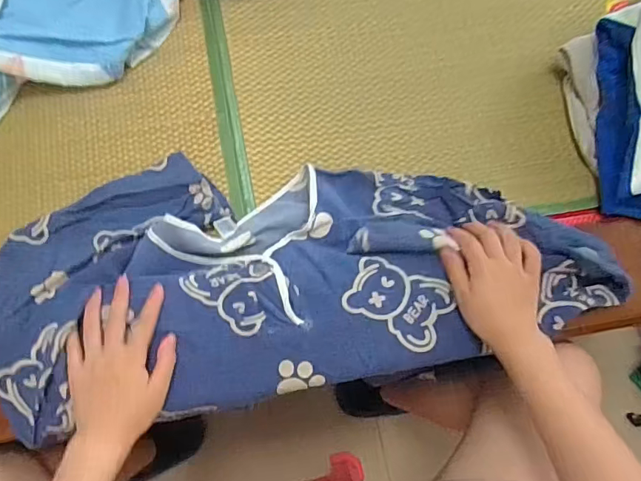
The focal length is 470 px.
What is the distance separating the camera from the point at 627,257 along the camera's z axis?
0.58 metres

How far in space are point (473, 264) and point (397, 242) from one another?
3.15 inches

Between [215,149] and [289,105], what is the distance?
0.371 feet

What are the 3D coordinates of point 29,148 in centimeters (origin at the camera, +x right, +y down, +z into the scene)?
(-35.5, -11.2, 55.3)

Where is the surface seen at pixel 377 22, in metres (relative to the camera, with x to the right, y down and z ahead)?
(0.075, -0.293, 0.653)

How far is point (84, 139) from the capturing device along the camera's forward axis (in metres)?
0.56

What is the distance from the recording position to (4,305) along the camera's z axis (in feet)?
1.45

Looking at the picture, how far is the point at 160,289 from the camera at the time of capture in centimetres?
48.0

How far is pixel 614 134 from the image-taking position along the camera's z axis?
1.871 ft

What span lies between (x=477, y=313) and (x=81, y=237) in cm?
43.7

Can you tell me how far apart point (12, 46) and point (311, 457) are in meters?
0.82

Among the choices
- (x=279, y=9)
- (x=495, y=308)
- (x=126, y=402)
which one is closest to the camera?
(x=126, y=402)

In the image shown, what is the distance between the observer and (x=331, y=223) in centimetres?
54.4

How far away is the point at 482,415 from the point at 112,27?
63.3 cm

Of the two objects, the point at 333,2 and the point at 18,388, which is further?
the point at 333,2

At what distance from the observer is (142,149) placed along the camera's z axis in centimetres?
57.1

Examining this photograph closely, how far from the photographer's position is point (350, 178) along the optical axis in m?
0.57

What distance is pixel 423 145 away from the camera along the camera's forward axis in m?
0.60

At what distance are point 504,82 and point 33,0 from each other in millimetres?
607

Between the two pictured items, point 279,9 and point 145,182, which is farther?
point 279,9

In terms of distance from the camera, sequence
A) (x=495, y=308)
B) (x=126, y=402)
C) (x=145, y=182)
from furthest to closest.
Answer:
(x=145, y=182) > (x=495, y=308) > (x=126, y=402)

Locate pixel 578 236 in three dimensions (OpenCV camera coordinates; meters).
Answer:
(0.268, -0.004, 0.517)
